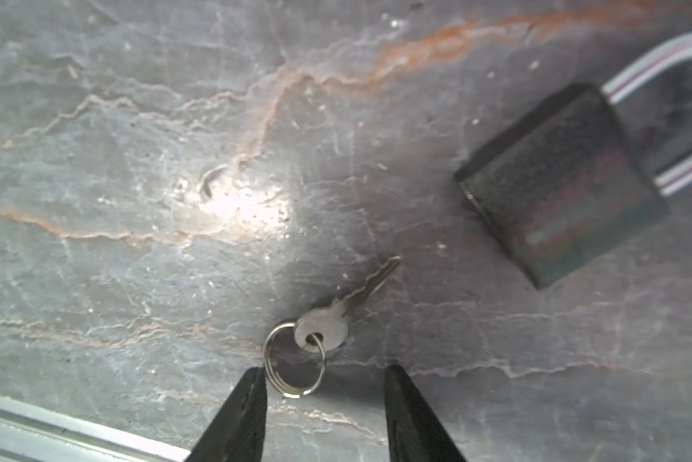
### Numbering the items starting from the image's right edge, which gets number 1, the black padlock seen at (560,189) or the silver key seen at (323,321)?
the black padlock

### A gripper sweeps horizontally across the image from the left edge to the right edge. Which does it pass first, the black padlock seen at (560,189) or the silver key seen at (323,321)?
the silver key

